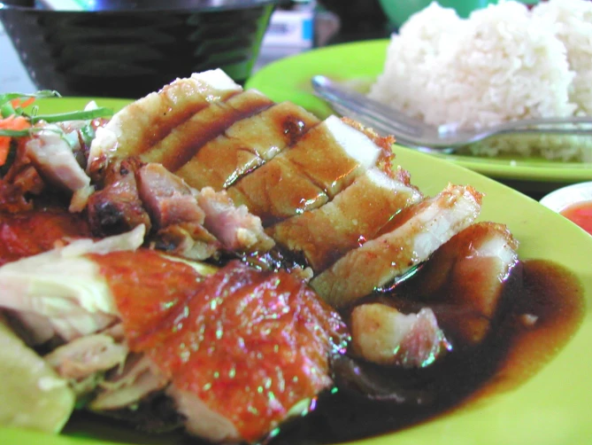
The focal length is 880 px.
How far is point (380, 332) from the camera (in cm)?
27.7
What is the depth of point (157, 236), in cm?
28.0
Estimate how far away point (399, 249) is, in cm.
30.3
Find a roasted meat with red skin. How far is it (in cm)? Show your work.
Position in the image: (227, 336)
Opposite edges: (89, 256), (328, 386)
Size in the image = √((328 - 89)² + (386 - 256)²) = 272 px
Real size ≈ 7.8 cm
Distance from the camera = focal length × real size / size in the image = 880 × 7.8 / 272 = 25.2 cm
